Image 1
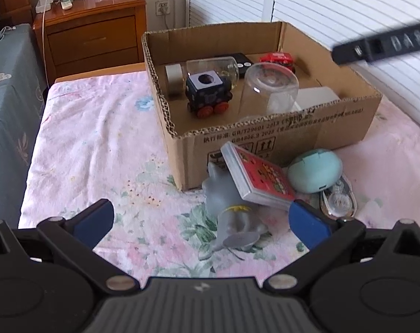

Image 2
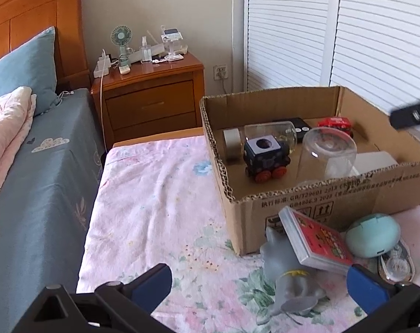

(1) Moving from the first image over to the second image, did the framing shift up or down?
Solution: up
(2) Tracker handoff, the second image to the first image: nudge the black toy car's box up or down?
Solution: up
